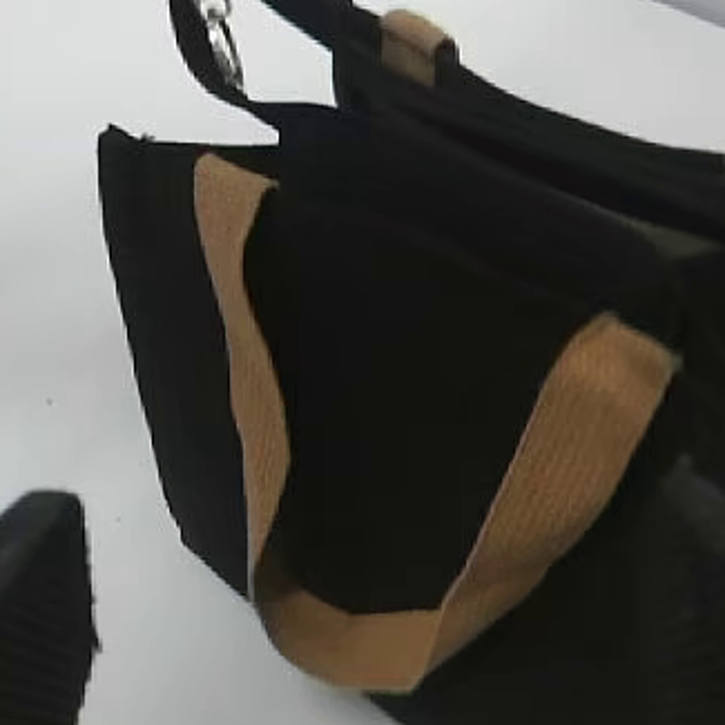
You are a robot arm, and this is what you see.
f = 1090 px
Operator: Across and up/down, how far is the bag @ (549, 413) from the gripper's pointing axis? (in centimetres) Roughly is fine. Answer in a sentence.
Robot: It's 5 cm right and 5 cm down in the gripper's frame.
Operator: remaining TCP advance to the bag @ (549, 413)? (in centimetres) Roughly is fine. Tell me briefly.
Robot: 13 cm along the approach axis.
